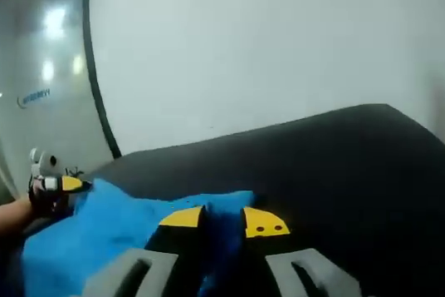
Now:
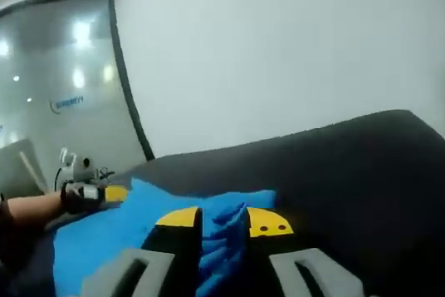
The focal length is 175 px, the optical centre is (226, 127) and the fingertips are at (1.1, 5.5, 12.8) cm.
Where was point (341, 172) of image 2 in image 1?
[327, 167]
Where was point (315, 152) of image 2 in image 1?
[293, 146]
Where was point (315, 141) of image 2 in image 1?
[291, 135]
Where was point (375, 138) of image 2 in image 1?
[357, 131]
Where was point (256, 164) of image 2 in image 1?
[229, 160]
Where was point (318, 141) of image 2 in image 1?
[294, 135]
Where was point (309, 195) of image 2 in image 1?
[295, 193]
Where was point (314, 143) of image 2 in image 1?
[290, 137]
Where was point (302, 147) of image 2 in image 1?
[278, 142]
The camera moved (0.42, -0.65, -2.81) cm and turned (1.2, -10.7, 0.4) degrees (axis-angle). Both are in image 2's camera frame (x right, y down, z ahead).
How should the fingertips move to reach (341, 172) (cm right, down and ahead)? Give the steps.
Same point in image 1: (327, 167)
Lens distortion: too large to triangulate
Estimated depth: about 16.8 cm
Right of the camera: about 13.5 cm
Down from the camera: about 5.3 cm
From the fingertips = (right, down, depth) - fingertips = (13.5, 5.3, 16.8) - (1.1, 5.5, 12.8) = (12.4, -0.2, 4.0) cm
Would closing now pinch that exact spot? no
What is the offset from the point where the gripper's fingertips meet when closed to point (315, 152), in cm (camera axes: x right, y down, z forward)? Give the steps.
Same point in image 1: (293, 146)
Lens distortion: too large to triangulate
Estimated depth: about 25.9 cm
Right of the camera: about 14.7 cm
Down from the camera: about 4.1 cm
From the fingertips = (right, down, depth) - fingertips = (14.7, 4.1, 25.9) - (1.1, 5.5, 12.8) = (13.6, -1.4, 13.1) cm
Would closing now pinch that exact spot? no
